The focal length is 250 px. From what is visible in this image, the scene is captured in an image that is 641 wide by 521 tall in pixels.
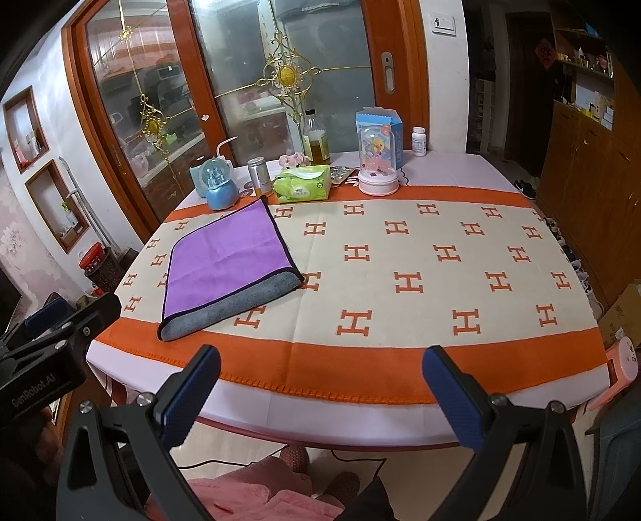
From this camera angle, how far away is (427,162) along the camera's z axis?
698 mm

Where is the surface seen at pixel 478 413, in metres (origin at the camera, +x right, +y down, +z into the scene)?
(0.054, 0.047, 0.061)

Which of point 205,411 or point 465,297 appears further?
point 465,297

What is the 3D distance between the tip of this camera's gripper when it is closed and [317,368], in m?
0.211

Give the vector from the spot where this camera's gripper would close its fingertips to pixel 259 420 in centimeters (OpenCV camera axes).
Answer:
(-8.5, 15.7, 15.1)

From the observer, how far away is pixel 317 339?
0.351 meters

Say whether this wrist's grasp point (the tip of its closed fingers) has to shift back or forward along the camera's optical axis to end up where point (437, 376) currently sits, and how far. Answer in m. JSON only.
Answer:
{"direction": "back", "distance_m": 0.034}

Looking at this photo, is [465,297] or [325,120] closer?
[465,297]

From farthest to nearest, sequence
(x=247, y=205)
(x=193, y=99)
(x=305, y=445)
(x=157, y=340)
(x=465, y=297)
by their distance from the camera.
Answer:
1. (x=193, y=99)
2. (x=247, y=205)
3. (x=157, y=340)
4. (x=465, y=297)
5. (x=305, y=445)

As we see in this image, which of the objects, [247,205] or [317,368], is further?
[247,205]

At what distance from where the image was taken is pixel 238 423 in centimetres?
28.2

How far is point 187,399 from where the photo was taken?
0.076 meters

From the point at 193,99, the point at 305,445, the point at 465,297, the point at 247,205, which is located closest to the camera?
the point at 305,445

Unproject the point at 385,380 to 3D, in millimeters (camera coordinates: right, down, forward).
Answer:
(83, 137, 292)

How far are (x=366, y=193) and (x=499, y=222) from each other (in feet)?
1.139

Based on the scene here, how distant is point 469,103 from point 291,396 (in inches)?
40.33

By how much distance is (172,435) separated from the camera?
6.1 centimetres

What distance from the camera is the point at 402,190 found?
58.8 cm

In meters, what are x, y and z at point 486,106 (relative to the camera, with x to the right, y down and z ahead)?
(2.150, -2.206, 2.077)

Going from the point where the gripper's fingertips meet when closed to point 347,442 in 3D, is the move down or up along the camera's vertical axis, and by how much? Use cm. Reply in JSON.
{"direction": "down", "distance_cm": 17.4}

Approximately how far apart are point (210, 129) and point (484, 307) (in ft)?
3.541

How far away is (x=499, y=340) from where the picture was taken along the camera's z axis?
28.8 centimetres

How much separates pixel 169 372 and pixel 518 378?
1.805 feet

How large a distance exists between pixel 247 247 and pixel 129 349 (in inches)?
13.80

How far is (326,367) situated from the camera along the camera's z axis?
0.319 metres

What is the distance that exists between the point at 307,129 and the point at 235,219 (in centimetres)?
37.2

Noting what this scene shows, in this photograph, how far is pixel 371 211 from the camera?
0.543 meters
